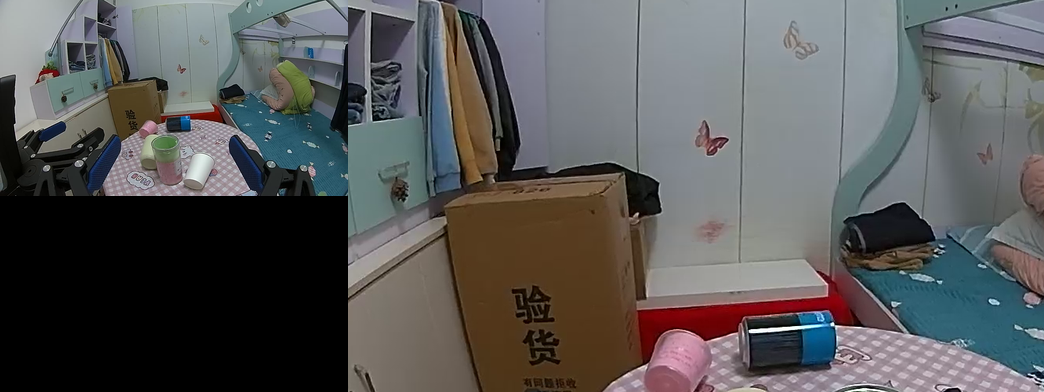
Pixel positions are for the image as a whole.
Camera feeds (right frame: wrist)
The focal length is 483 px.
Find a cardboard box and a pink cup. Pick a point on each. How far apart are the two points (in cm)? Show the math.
Cardboard box: at (545, 292), depth ≈ 112.7 cm
Pink cup: at (675, 365), depth ≈ 50.6 cm
Gap across the image ≈ 41.7 cm
Depth gap = 112.7 − 50.6 = 62.1 cm
Total distance = √(gap across the image² + depth gap²) = √(41.7² + 62.1²) = 74.8 cm
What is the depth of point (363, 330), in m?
0.693
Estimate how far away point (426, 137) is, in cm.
108.5
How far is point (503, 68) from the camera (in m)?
1.500
